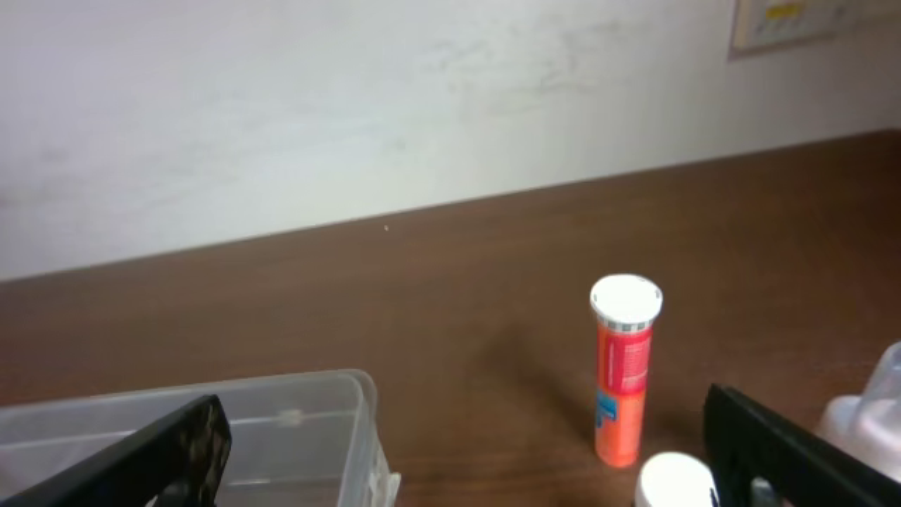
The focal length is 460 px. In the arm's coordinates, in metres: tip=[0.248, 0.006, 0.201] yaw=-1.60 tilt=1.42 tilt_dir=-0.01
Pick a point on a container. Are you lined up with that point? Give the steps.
Container: pixel (627, 297)
Going straight down, the gripper lands: below the image
Error right in the image ≈ 0.078 m
Error up in the image ≈ 0.118 m
Image right, in the arm's axes = (cos(yaw), sin(yaw)) = (cos(-1.60), sin(-1.60)) = (-0.029, -1.000)
Image up, in the arm's axes = (-sin(yaw), cos(yaw)) = (1.000, -0.029)
Move = error right × image right + error up × image up = 0.078 × (-0.029, -1.000) + 0.118 × (1.000, -0.029) = (0.116, -0.081) m
Target = tip + move = (0.248, 0.006) + (0.116, -0.081) = (0.364, -0.075) m
Distance to move = √(0.116² + (-0.081)²) = 0.141 m
Lined up (within 0.02 m)? 0.141 ≥ 0.02, so no
